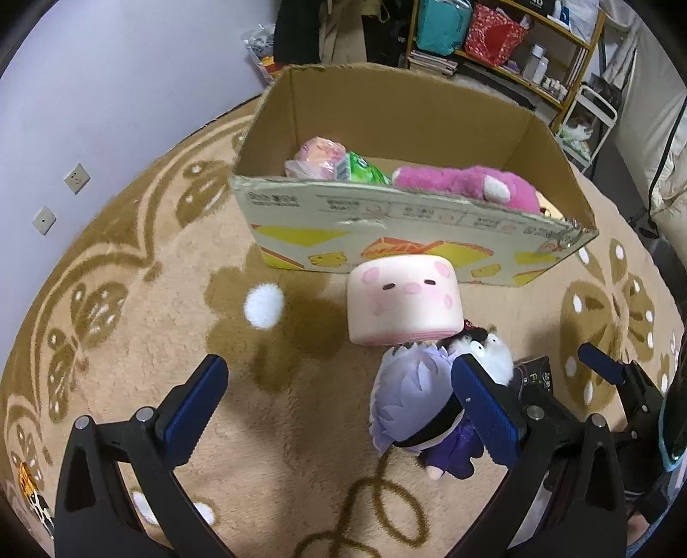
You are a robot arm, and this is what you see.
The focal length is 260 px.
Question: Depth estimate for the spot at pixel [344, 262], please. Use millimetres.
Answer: 192

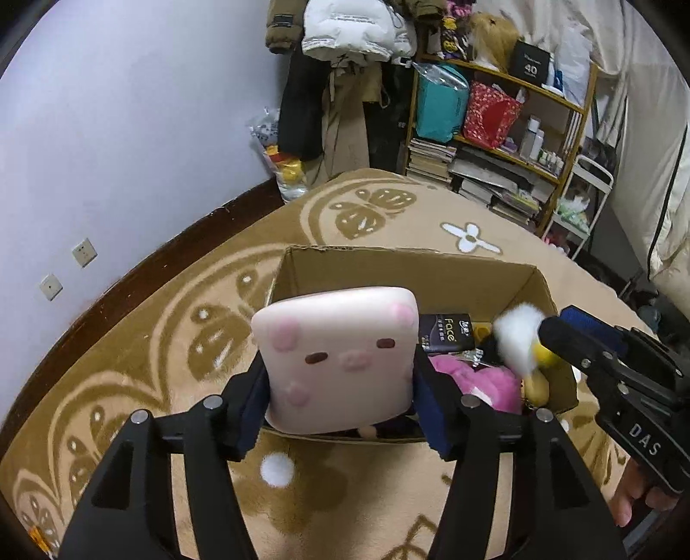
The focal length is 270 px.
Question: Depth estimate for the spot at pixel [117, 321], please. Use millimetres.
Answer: 823

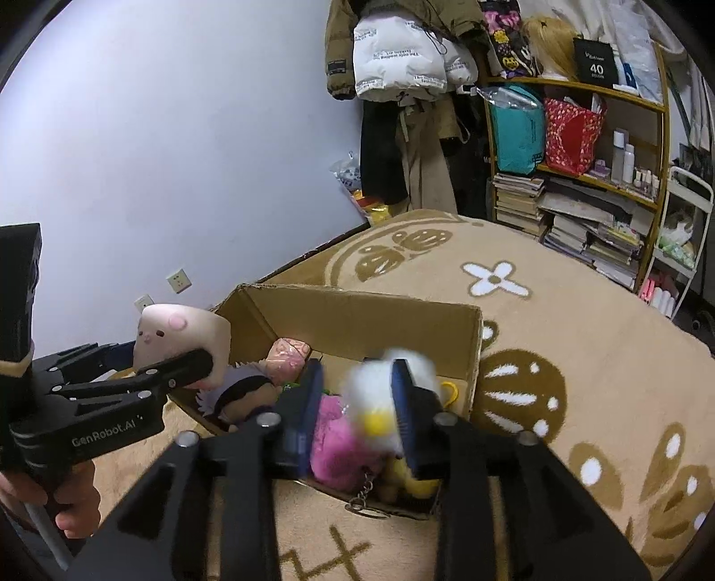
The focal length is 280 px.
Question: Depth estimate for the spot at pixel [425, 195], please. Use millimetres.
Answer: 1105

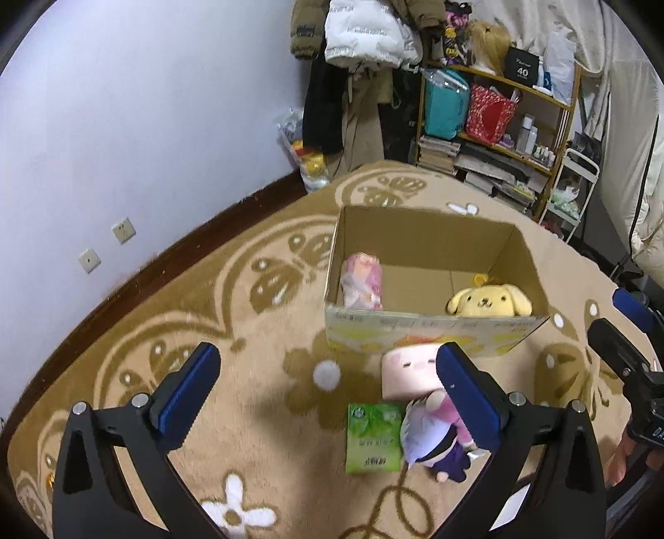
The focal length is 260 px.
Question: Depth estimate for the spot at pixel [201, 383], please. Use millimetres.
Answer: 85

